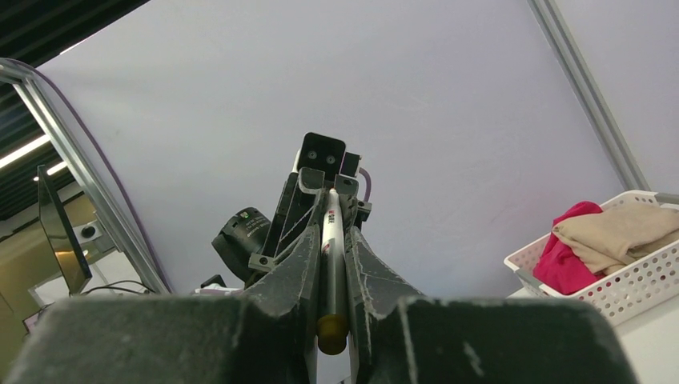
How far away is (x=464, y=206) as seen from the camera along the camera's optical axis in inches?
30.37

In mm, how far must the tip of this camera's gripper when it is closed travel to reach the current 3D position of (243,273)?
230

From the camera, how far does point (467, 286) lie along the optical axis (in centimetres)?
78.3

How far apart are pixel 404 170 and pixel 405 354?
739mm

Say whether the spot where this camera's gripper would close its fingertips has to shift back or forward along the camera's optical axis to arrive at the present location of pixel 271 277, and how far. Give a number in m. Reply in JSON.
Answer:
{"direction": "back", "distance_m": 0.059}

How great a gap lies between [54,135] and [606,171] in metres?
1.200

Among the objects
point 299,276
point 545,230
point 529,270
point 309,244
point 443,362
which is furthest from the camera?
point 545,230

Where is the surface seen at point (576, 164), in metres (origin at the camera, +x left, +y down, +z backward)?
(-0.542, -0.065, -0.778)

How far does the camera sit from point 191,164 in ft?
2.423

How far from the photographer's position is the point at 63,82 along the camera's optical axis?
0.717m

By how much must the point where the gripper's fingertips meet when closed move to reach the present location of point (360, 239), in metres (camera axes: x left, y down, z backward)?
(-0.010, 0.000, 0.024)

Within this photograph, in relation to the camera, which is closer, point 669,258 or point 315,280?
point 315,280

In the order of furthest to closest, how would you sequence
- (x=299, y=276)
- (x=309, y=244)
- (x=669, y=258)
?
(x=669, y=258) > (x=309, y=244) > (x=299, y=276)

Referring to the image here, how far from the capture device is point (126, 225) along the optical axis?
2.369ft

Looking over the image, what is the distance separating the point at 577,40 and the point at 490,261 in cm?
51.0

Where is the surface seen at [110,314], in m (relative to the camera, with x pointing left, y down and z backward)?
(0.022, 0.012, -0.033)

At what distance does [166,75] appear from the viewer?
0.724 m

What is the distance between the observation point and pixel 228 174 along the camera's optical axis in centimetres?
74.3

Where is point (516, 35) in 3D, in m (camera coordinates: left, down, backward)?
(-0.392, -0.346, -0.752)

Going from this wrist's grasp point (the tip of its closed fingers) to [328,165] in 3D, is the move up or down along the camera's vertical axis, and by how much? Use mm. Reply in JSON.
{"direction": "up", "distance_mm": 44}

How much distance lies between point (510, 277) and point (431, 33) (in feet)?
1.879

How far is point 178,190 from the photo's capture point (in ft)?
2.429

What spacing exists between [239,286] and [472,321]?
0.771 meters

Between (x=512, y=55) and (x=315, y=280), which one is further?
(x=512, y=55)

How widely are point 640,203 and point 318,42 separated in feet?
2.313

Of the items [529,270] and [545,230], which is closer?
[529,270]

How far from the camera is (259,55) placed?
2.396 ft
